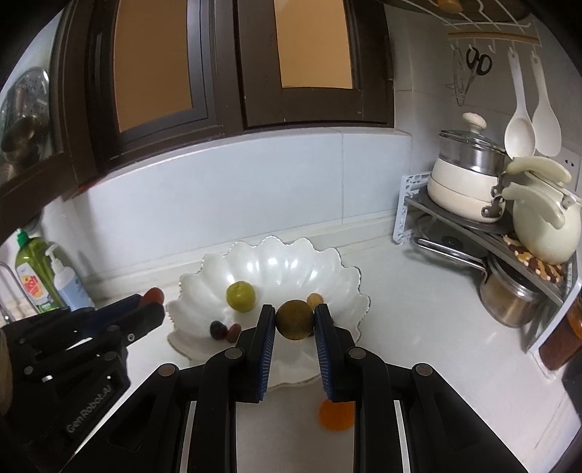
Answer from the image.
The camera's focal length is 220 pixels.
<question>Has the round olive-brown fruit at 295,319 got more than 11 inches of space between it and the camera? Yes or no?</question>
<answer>no</answer>
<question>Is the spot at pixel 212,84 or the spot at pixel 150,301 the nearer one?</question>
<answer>the spot at pixel 150,301</answer>
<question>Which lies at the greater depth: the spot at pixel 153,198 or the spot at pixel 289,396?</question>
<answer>the spot at pixel 153,198</answer>
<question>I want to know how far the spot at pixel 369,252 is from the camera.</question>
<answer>18.7 inches</answer>
